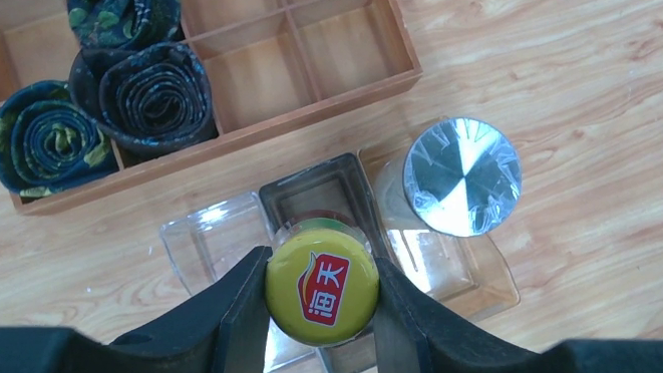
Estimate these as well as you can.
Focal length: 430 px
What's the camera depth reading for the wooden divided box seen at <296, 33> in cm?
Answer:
Around 35.5 cm.
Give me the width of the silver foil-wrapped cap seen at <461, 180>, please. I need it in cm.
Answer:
Around 6.8 cm.
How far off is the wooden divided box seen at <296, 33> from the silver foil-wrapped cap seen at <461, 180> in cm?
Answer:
Around 19.6 cm.
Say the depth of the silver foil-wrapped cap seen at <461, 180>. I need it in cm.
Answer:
Around 24.5 cm.
